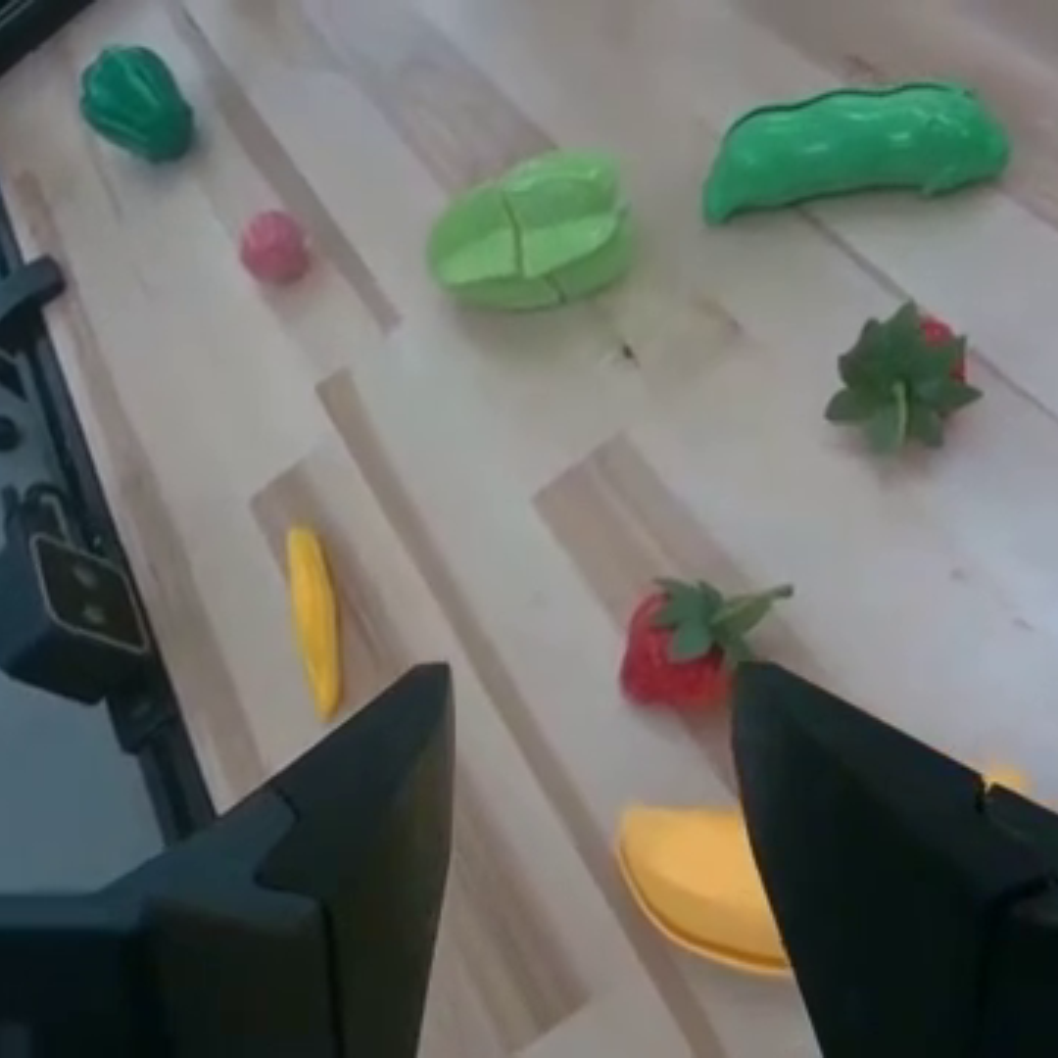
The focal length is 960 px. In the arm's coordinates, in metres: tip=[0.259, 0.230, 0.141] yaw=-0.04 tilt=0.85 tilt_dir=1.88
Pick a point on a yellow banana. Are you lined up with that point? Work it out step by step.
Yellow banana: pixel (695, 883)
Going straight down, the gripper lands at: (769, 848)
Error right in the image: about -0.015 m
Error up in the image: about -0.010 m
Image right, in the arm's axes = (cos(yaw), sin(yaw)) = (cos(-0.04), sin(-0.04)) = (0.999, -0.040)
Image up, in the arm's axes = (-sin(yaw), cos(yaw)) = (0.040, 0.999)
Move = error right * image right + error up * image up = -0.015 * (0.999, -0.040) + (-0.010) * (0.040, 0.999) = (-0.015, -0.009) m
Goal = tip + move = (0.259, 0.230) + (-0.015, -0.009) = (0.244, 0.221) m
Length of the move = sqrt((-0.015)^2 + (-0.009)^2) = 0.017 m
Lined up (within 0.02 m)? 0.017 < 0.02, so yes
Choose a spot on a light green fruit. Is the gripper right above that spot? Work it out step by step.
Light green fruit: pixel (533, 230)
Going straight down, the gripper lands at: (769, 848)
Error right in the image: about -0.054 m
Error up in the image: about 0.195 m
Image right, in the arm's axes = (cos(yaw), sin(yaw)) = (cos(-0.04), sin(-0.04)) = (0.999, -0.040)
Image up, in the arm's axes = (-sin(yaw), cos(yaw)) = (0.040, 0.999)
Move = error right * image right + error up * image up = -0.054 * (0.999, -0.040) + 0.195 * (0.040, 0.999) = (-0.046, 0.197) m
Goal = tip + move = (0.259, 0.230) + (-0.046, 0.197) = (0.213, 0.427) m
Length of the move = sqrt((-0.046)^2 + 0.197^2) = 0.202 m
Lined up (within 0.02 m)? 0.202 >= 0.02, so no
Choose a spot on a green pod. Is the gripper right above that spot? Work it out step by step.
Green pod: pixel (853, 148)
Going straight down, the gripper lands at: (769, 848)
Error right in the image: about 0.049 m
Error up in the image: about 0.207 m
Image right, in the arm's axes = (cos(yaw), sin(yaw)) = (cos(-0.04), sin(-0.04)) = (0.999, -0.040)
Image up, in the arm's axes = (-sin(yaw), cos(yaw)) = (0.040, 0.999)
Move = error right * image right + error up * image up = 0.049 * (0.999, -0.040) + 0.207 * (0.040, 0.999) = (0.057, 0.205) m
Goal = tip + move = (0.259, 0.230) + (0.057, 0.205) = (0.316, 0.435) m
Length of the move = sqrt(0.057^2 + 0.205^2) = 0.213 m
Lined up (within 0.02 m)? 0.213 >= 0.02, so no
